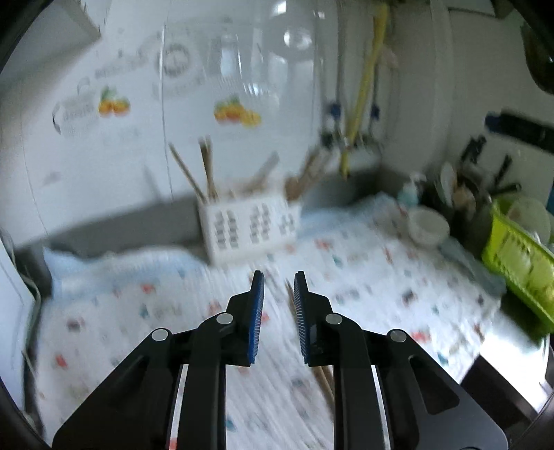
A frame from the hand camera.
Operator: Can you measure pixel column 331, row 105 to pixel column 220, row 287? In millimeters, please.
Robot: approx 484 mm
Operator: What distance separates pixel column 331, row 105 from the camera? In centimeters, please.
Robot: It's roughly 46.5 cm from the lens.
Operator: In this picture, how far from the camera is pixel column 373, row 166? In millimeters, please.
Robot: About 647 mm from the camera.
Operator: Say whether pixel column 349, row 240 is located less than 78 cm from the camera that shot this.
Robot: yes
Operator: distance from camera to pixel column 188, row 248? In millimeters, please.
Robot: Its depth is about 412 mm.
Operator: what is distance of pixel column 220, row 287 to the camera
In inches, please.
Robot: Depth: 13.7 in.
